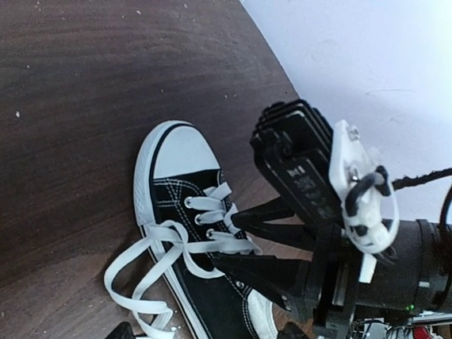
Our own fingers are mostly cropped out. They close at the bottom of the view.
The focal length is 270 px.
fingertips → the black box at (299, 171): 7 cm
